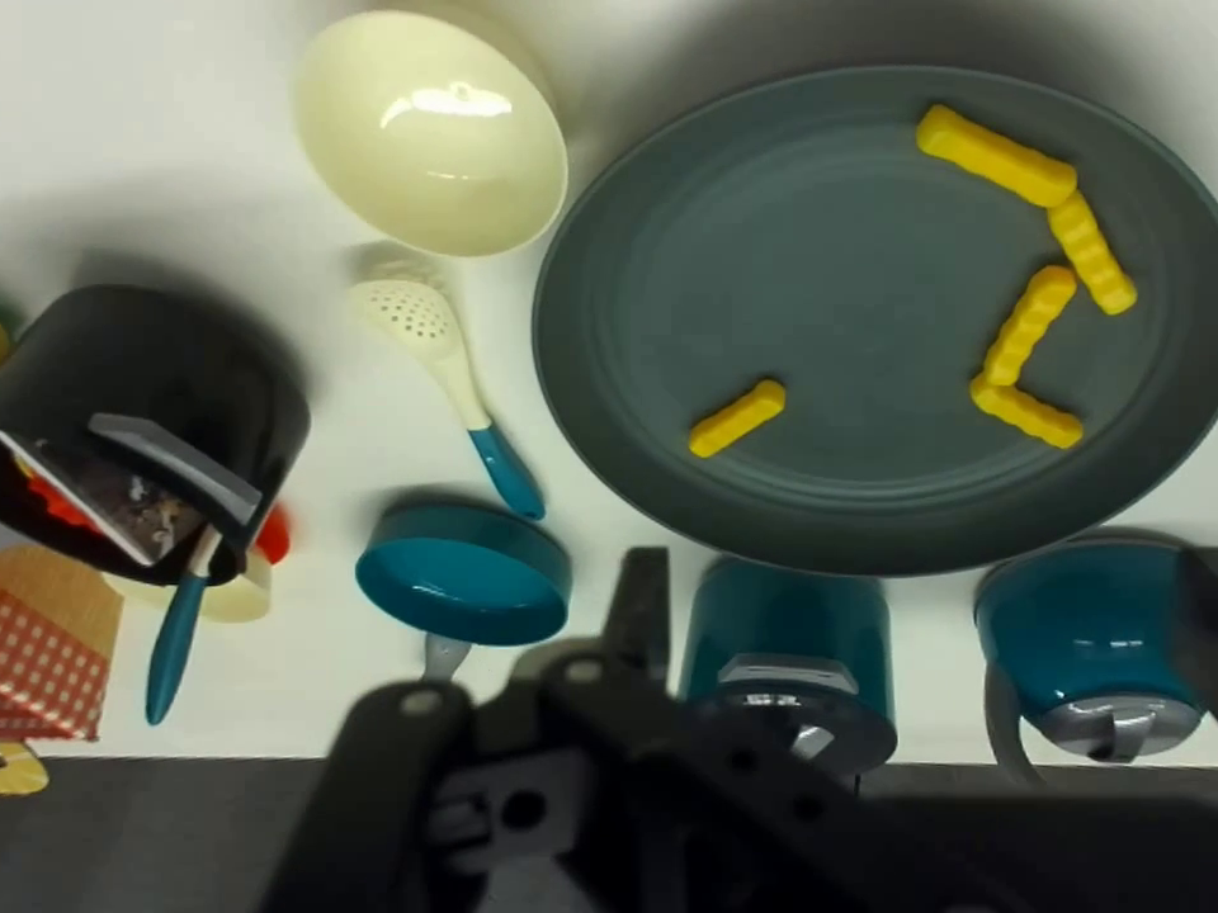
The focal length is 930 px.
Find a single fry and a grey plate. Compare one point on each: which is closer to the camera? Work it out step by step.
Single fry: pixel (739, 417), depth ≈ 39.5 cm
Grey plate: pixel (807, 266), depth ≈ 34.5 cm
Compare the depths: 34.5 < 39.5
Closer: grey plate
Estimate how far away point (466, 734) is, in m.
0.106
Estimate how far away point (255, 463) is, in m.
0.374
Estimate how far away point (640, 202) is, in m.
0.322
